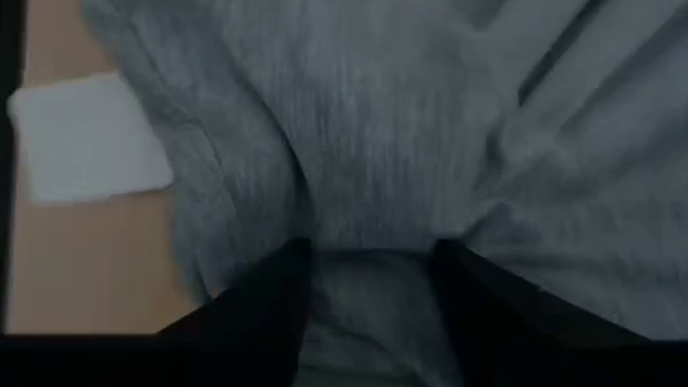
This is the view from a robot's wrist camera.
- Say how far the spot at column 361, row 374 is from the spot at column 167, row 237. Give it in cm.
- Approximately 6.6 cm.
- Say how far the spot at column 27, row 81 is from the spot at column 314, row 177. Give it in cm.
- Approximately 8.5 cm.
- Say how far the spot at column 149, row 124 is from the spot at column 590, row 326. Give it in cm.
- Approximately 11.2 cm.
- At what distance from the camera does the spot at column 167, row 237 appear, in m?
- Approximately 0.105 m.
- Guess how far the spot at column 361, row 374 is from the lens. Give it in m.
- Approximately 0.107 m.
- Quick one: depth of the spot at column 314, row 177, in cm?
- Approximately 10.3 cm.
